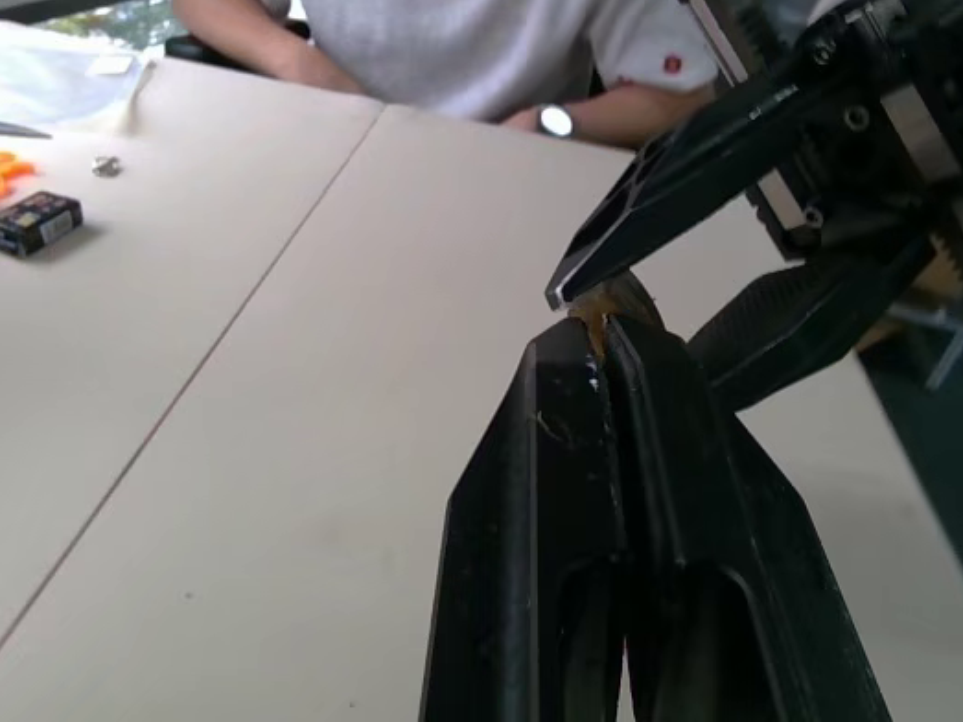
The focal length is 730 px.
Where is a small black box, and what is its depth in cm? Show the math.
Pixel: (30, 225)
Opposite edges: (20, 203), (43, 248)
Apparent span = √((43 − 20)² + (248 − 203)²) = 51 px
True span ≈ 3.0 cm
Distance = focal length × true span / apparent span = 730 × 3.0 / 51 = 42.9 cm
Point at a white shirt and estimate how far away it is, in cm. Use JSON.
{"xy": [475, 2], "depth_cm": 81.6}
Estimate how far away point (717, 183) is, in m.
0.12
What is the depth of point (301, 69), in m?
0.81
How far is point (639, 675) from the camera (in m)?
0.06
